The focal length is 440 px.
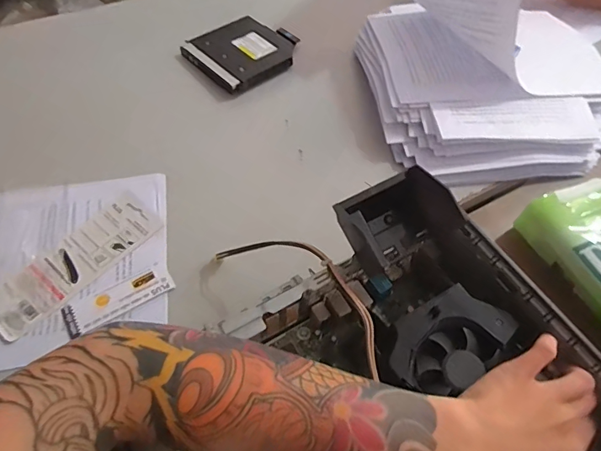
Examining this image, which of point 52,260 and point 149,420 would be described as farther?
point 52,260

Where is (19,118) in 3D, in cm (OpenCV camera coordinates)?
(-43.5, -16.6, 68.9)

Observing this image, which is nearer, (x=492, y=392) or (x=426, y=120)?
(x=492, y=392)

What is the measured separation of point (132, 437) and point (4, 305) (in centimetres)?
27.6

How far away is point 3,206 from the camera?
518mm

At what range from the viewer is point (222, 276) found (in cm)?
46.9

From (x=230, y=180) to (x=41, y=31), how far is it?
0.438 m

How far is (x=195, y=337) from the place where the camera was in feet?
0.953

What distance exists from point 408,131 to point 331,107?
124mm

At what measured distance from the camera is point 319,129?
59.3cm

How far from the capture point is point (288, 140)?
583 mm

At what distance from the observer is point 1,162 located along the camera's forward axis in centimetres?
69.4

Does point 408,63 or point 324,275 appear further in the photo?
point 408,63

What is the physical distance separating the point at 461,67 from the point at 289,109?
0.787ft

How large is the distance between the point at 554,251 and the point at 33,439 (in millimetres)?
474

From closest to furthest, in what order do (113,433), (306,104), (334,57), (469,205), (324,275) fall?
(113,433), (324,275), (469,205), (306,104), (334,57)

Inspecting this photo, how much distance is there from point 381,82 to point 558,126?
227 millimetres

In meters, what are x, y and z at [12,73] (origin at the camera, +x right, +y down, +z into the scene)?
(-0.436, -0.230, 0.676)

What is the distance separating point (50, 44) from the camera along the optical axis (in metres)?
0.700

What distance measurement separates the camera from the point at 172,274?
470 millimetres

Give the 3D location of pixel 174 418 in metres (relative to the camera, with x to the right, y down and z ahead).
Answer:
(-0.073, 0.113, 0.257)

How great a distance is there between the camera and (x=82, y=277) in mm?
467

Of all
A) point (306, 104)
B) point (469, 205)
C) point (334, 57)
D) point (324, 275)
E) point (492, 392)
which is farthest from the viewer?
point (334, 57)
